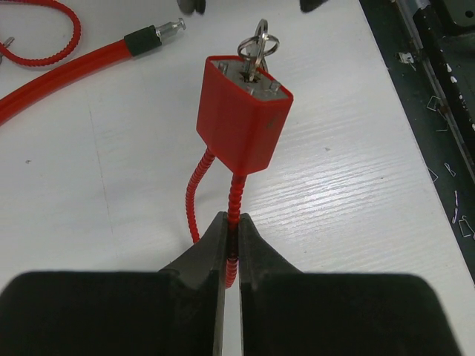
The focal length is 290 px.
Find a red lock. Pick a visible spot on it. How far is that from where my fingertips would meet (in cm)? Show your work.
Where the fingertips would meet: pixel (232, 217), depth ≈ 14.9 cm
Red lock: pixel (243, 113), depth ≈ 9.0 cm
Ahead = object depth - fingertip depth = 9.0 - 14.9 = -5.9 cm
Right of the fingertips ≈ 0.5 cm
Down from the fingertips ≈ -4.0 cm
Distance = √(ahead² + right² + down²) = √((-5.9)² + 0.5² + (-4.0)²) = 7.1 cm
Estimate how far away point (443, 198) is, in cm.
22.6
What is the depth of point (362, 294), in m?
0.033
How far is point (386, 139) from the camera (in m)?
0.219
